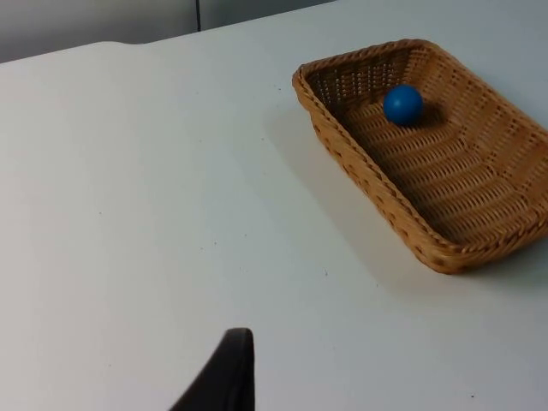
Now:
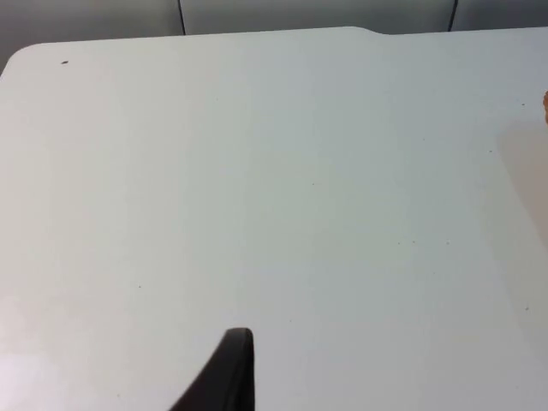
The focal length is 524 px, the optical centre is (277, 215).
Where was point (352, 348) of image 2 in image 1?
[178, 370]
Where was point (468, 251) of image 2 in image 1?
[264, 237]
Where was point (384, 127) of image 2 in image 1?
[158, 137]
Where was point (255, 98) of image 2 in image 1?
[8, 137]
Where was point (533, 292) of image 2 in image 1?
[326, 258]
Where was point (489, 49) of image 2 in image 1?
[237, 43]
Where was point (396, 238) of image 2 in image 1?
[196, 245]
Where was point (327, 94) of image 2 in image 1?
[89, 116]
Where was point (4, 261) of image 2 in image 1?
out of view
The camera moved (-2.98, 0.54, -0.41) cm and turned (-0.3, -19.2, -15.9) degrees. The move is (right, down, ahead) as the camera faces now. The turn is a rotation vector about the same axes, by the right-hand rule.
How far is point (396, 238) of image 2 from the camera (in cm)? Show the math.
In image 1: (196, 245)
Lens distortion: small
Corrected for the turn = (196, 245) rotated by (0.3, 19.2, 15.9) degrees = (366, 243)
Disparity in x = 366 - 396 = -30 px
Pixels from centre = 366 - 277 = 89 px
Depth = (focal length * move right - pixels from centre * move ahead) / disparity = (524 * (-2.98) - 89 * (-0.41)) / (-30) = (-1561.52 - (-36.49)) / (-30) = -1525.03 / (-30) = 50.8 cm
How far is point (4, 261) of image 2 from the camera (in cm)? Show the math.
In image 1: out of view, so can't triangulate
Estimated depth ≈ 50.4 cm
